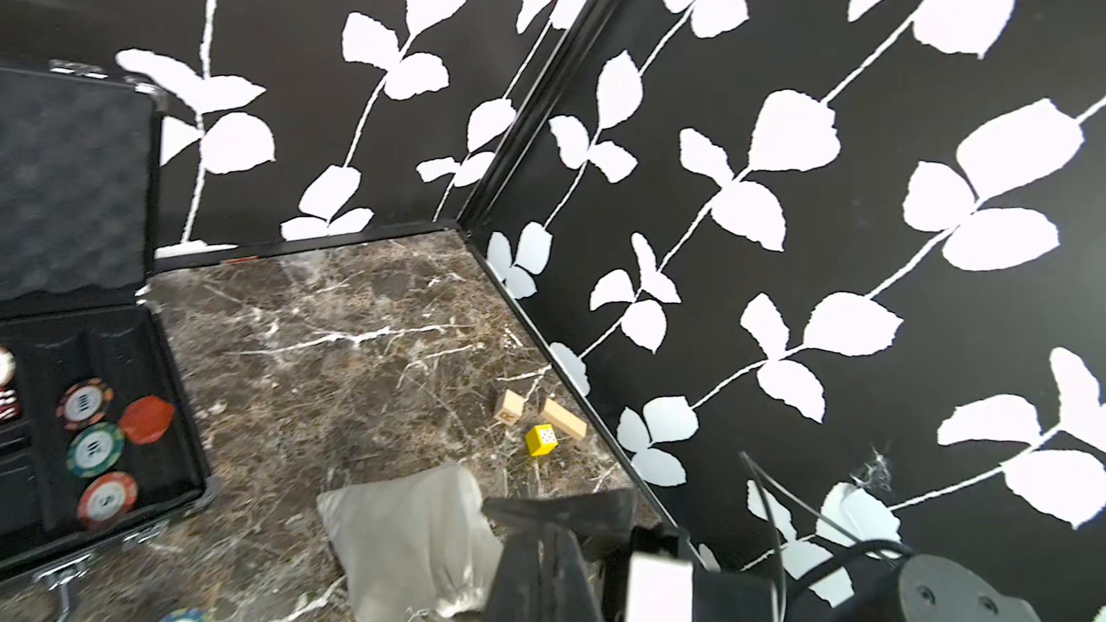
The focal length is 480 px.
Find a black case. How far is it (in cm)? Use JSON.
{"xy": [11, 169], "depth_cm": 35.5}
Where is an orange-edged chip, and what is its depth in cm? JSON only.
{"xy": [149, 413], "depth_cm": 43.7}
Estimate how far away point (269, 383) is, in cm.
53.0
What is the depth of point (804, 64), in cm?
58.7
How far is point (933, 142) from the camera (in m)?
0.526
